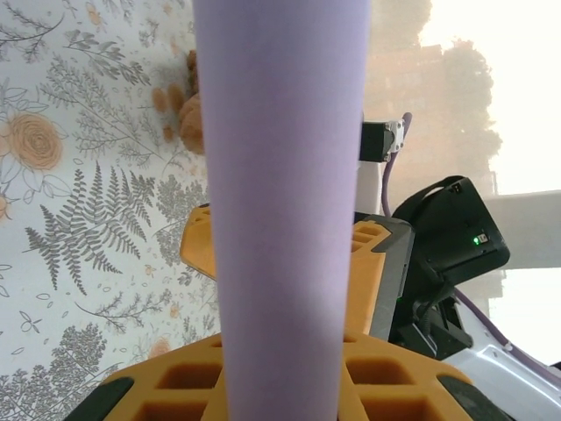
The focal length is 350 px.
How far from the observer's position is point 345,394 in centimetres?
5.8

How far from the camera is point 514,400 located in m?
0.31

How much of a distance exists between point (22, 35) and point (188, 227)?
0.20m

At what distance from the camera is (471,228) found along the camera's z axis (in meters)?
0.24

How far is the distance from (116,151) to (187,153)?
0.440 feet

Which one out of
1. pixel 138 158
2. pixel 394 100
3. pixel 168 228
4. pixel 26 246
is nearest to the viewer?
pixel 26 246

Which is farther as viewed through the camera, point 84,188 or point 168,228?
point 168,228

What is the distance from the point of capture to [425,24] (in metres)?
0.63

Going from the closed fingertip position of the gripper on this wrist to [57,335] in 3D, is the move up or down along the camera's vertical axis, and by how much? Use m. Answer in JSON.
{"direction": "down", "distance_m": 0.054}

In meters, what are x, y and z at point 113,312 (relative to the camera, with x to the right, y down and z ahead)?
(-0.142, 0.089, 0.299)

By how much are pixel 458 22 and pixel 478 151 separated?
0.24m

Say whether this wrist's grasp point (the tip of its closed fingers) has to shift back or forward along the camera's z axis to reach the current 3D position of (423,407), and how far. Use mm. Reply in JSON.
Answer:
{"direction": "back", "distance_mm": 36}

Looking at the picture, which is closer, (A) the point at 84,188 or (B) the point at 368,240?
(B) the point at 368,240

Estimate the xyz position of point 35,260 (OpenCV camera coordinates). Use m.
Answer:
(-0.165, 0.034, 0.234)

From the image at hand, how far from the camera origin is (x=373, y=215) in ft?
0.65

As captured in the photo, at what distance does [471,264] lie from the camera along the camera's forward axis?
250mm

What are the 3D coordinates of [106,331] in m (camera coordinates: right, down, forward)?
(-0.144, 0.102, 0.290)

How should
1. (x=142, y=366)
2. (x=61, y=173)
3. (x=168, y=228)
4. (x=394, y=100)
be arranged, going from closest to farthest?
(x=142, y=366)
(x=61, y=173)
(x=168, y=228)
(x=394, y=100)

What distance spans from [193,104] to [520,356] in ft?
1.39

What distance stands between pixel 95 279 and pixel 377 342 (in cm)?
27.1

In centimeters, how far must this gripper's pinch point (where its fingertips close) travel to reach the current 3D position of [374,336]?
6.3

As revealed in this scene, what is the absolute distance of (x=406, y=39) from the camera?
64.7 centimetres

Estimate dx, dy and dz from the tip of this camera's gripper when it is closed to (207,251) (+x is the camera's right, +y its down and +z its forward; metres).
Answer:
(-0.039, -0.013, 0.090)

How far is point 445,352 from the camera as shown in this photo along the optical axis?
287 mm

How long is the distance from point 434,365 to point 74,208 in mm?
279

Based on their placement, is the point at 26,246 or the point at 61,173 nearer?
the point at 26,246

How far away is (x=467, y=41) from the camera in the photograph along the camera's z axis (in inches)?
24.78
